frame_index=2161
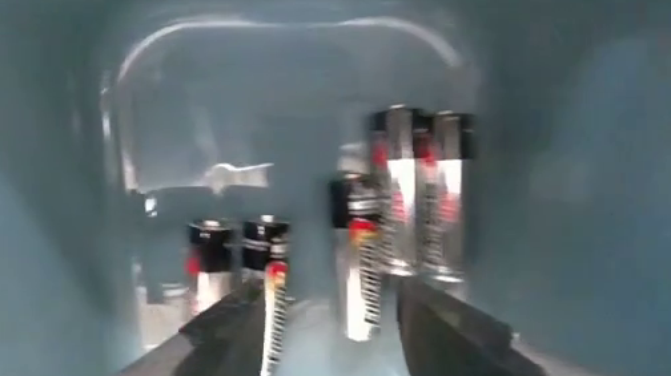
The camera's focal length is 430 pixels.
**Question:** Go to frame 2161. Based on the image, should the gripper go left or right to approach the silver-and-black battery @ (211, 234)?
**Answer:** left

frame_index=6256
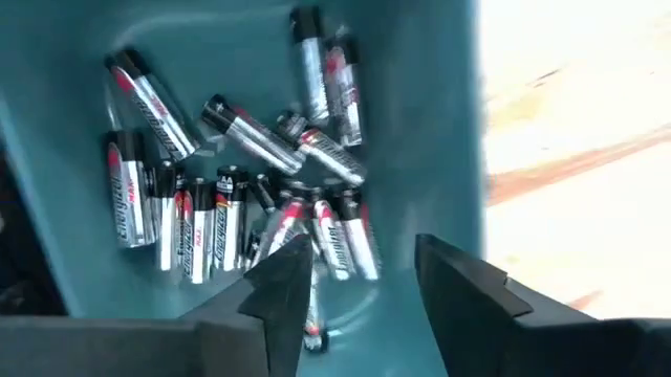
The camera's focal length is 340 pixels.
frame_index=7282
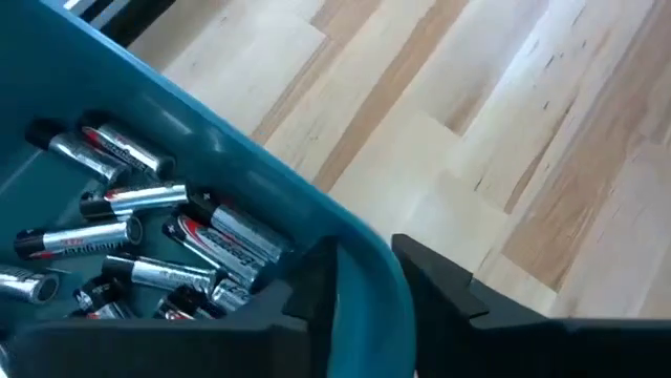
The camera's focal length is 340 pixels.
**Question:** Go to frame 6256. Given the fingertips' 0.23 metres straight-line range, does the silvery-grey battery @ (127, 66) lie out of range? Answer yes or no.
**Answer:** no

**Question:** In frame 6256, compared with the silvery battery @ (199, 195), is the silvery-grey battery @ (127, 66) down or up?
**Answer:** up

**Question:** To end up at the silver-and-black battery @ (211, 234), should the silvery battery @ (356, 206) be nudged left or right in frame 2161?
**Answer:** left

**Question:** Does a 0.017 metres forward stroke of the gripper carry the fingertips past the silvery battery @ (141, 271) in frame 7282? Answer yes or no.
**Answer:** no

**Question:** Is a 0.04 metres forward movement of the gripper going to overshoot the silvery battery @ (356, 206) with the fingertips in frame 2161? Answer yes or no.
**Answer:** yes

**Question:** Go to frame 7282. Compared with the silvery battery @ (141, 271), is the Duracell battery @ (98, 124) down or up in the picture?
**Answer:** up

